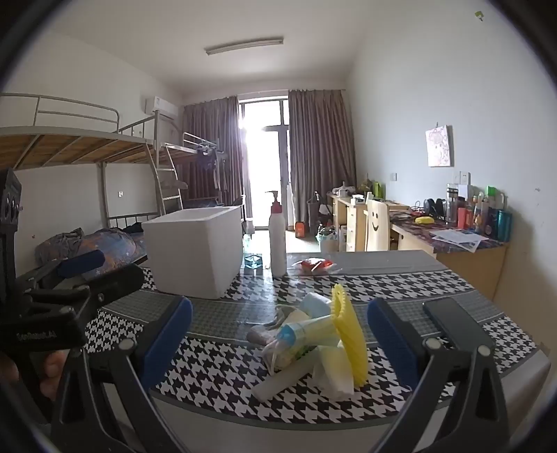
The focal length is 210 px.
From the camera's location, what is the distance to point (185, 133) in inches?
92.03

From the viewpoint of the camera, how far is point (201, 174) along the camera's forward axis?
3801 millimetres

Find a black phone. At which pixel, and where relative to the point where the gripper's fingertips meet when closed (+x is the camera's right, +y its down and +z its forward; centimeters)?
[453, 322], offset (28.0, 10.1, 10.7)

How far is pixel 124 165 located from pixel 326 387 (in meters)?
3.260

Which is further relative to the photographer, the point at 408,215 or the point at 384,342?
the point at 408,215

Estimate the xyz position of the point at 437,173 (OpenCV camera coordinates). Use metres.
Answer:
(1.190, -0.479, 1.217)

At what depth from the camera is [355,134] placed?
3.230m

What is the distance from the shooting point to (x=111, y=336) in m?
0.249

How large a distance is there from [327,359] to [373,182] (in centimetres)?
290.2

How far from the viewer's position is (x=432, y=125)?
1.148 metres

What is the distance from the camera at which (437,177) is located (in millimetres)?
1229

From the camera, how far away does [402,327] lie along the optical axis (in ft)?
0.251

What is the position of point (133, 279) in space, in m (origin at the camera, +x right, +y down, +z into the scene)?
(-0.083, 0.024, 0.100)

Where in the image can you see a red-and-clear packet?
(315, 266)

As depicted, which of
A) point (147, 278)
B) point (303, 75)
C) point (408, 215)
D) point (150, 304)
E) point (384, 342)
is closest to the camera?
point (384, 342)

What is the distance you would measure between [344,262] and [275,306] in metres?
0.266

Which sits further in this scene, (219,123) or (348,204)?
(219,123)

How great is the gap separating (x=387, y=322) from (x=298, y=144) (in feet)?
12.797

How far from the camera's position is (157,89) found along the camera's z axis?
261.5 cm

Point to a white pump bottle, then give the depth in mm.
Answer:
(277, 240), 474 mm
